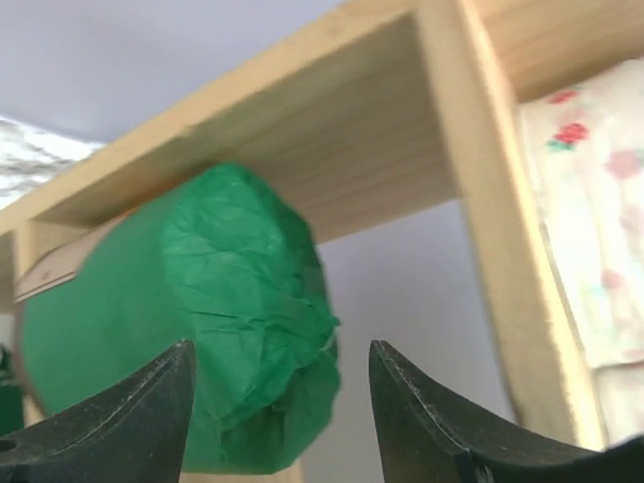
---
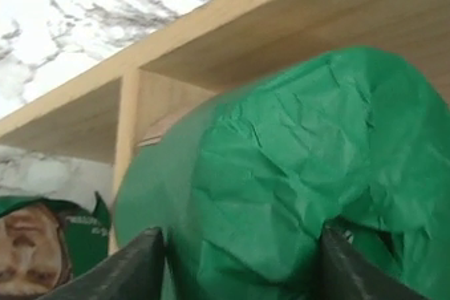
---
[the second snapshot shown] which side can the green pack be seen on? right
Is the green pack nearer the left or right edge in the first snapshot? left
